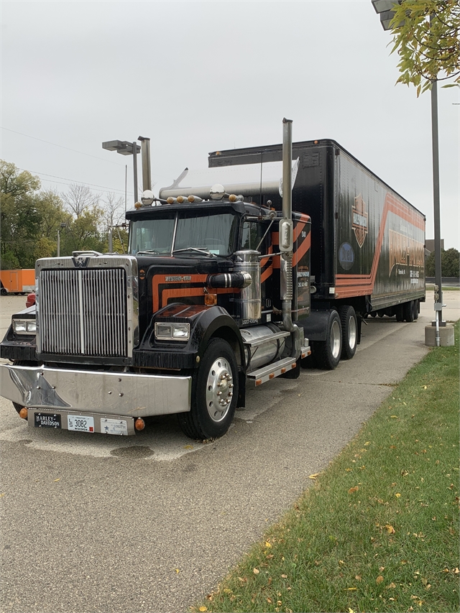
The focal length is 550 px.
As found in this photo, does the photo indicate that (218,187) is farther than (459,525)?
Yes

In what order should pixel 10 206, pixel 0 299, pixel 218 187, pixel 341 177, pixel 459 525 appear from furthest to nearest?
pixel 10 206, pixel 0 299, pixel 341 177, pixel 218 187, pixel 459 525

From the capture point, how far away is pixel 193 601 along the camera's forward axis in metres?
2.90

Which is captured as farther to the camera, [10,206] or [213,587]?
[10,206]

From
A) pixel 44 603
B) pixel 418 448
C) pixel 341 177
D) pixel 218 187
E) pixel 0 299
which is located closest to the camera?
pixel 44 603

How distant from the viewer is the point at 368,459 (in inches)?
189

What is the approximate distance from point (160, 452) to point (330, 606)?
9.46ft

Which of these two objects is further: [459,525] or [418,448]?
[418,448]

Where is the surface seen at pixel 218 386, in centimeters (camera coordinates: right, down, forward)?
(-12, 83, 566)

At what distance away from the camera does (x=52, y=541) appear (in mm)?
3574

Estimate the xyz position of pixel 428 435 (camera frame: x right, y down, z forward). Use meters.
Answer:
(1.93, 1.26, 5.36)

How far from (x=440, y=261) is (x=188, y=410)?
9.62 meters

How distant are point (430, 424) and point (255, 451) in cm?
189

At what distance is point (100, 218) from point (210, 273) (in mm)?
49736

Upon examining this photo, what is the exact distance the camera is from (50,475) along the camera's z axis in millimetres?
4758

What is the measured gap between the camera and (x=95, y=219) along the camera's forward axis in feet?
180

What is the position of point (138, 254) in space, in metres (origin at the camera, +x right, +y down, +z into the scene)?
(-1.05, -0.59, 6.29)

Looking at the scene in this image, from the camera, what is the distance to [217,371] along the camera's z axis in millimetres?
5695

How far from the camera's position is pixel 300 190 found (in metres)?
9.56

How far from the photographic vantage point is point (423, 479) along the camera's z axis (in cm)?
419

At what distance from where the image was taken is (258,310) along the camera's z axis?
6906 mm

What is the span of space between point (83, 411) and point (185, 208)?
288 cm

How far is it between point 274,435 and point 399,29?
4048 mm
